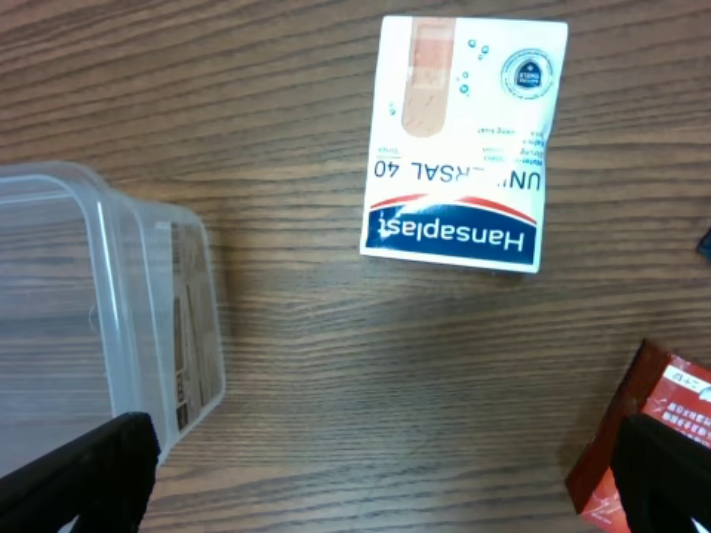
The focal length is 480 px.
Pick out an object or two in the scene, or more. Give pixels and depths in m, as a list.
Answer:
- white Hansaplast box [464,141]: 0.203 m

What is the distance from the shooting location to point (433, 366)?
0.825 feet

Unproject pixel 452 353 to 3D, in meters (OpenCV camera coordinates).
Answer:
(0.051, 0.045, 0.249)

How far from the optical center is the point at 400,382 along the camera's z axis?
0.255 m

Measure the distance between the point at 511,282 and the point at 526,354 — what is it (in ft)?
0.126

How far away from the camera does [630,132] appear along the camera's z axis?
0.227 meters

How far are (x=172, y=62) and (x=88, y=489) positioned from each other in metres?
0.243

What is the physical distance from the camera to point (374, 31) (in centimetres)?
24.4

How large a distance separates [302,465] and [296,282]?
102mm

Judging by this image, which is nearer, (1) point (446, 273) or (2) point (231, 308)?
(1) point (446, 273)

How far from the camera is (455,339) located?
9.78 inches

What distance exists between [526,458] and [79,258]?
270 mm

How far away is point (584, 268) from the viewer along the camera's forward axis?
23.5cm

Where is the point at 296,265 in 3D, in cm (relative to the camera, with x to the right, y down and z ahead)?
(-3.1, 0.0, 26.0)

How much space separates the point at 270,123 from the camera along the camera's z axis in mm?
257

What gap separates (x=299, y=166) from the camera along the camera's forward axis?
0.839ft

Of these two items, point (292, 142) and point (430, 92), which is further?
point (292, 142)

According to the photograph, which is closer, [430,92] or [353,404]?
[430,92]
